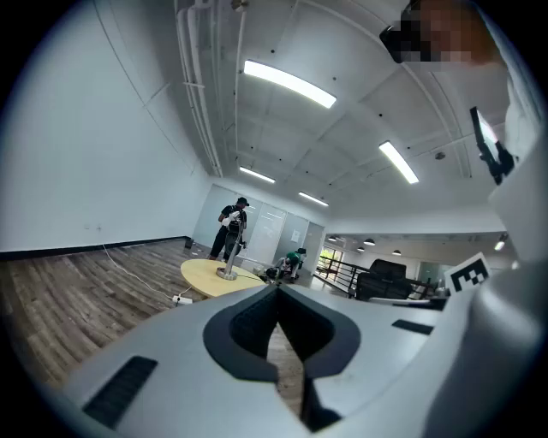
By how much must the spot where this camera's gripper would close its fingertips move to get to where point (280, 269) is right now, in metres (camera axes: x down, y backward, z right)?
(1.420, -3.623, 0.120)

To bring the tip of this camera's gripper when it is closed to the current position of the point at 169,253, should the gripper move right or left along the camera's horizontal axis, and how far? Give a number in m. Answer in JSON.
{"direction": "left", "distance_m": 2.361}

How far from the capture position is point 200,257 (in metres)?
3.019

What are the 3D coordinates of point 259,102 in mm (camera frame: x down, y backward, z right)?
(-2781, -2399, -383)

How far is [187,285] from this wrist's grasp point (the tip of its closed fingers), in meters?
2.158

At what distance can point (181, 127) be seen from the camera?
6.806ft

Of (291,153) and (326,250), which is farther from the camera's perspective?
(326,250)

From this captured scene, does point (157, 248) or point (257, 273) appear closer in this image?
point (157, 248)

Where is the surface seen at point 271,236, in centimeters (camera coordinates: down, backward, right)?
(67.0, -521.0, -21.0)

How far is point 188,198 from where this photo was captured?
3.687 metres

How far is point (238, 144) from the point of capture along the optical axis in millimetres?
4123

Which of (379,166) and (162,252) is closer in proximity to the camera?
(162,252)

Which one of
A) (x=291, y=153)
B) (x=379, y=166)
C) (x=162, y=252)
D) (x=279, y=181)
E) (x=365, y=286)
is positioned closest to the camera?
(x=365, y=286)

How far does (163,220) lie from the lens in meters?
2.637

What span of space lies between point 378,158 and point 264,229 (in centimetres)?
452.0

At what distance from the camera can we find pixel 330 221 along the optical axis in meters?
5.696

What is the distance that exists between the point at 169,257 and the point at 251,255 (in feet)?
10.067

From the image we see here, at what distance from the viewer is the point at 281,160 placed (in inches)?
173.83

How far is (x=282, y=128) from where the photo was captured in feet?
9.537

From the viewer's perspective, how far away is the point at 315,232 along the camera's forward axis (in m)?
5.731

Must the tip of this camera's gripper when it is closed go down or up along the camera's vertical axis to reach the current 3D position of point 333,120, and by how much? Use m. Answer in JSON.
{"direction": "up", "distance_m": 2.273}

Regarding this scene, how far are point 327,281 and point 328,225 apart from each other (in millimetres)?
2506

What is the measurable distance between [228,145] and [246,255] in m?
4.196

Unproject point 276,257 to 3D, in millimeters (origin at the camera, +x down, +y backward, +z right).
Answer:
(1554, -5166, -1)

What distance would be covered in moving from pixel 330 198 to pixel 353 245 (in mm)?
3084

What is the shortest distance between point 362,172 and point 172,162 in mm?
5144

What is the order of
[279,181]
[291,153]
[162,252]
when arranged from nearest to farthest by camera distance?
[162,252] → [291,153] → [279,181]
